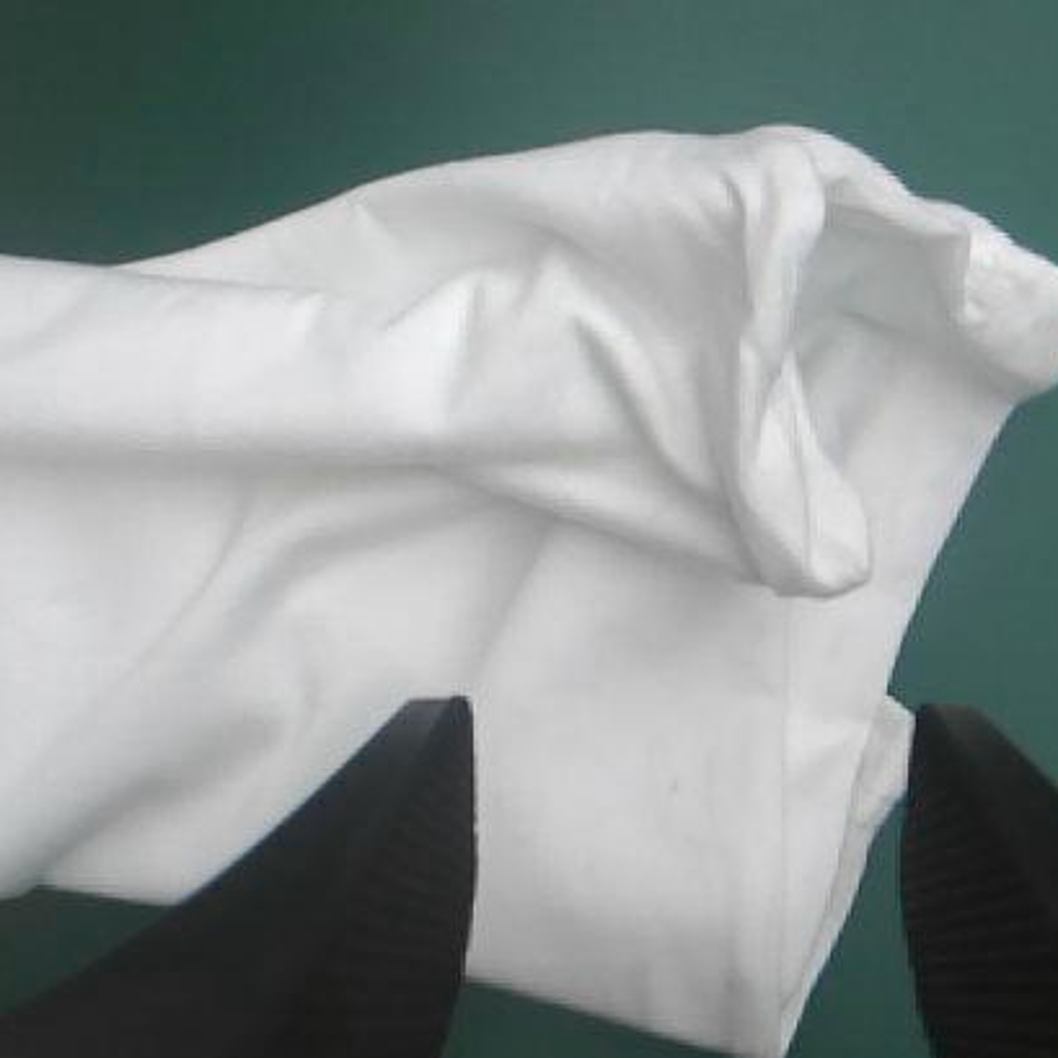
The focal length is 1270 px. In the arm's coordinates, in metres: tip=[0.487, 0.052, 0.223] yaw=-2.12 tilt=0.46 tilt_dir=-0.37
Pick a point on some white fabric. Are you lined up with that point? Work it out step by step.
White fabric: pixel (593, 438)
Going straight down, the gripper lands at: (734, 679)
Error right in the image ≈ -0.024 m
Error up in the image ≈ 0.043 m
Image right, in the arm's axes = (cos(yaw), sin(yaw)) = (cos(-2.12), sin(-2.12)) = (-0.522, -0.853)
Image up, in the arm's axes = (-sin(yaw), cos(yaw)) = (0.853, -0.522)
Move = error right × image right + error up × image up = -0.024 × (-0.522, -0.853) + 0.043 × (0.853, -0.522) = (0.049, -0.002) m
Goal = tip + move = (0.487, 0.052) + (0.049, -0.002) = (0.536, 0.050) m
Distance to move = √(0.049² + (-0.002)²) = 0.049 m
Lined up (within 0.02 m)? 0.049 ≥ 0.02, so no
